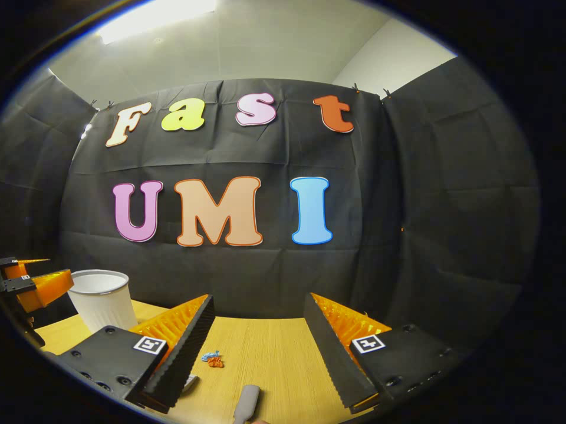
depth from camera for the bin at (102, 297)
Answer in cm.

23.0 centimeters

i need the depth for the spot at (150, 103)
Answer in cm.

74.9 centimeters

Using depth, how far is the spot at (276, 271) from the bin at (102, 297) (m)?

0.569 meters

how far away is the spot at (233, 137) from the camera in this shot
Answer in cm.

73.9 centimeters

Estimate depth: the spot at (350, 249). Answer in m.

0.716 meters

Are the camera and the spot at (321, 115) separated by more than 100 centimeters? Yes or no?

no

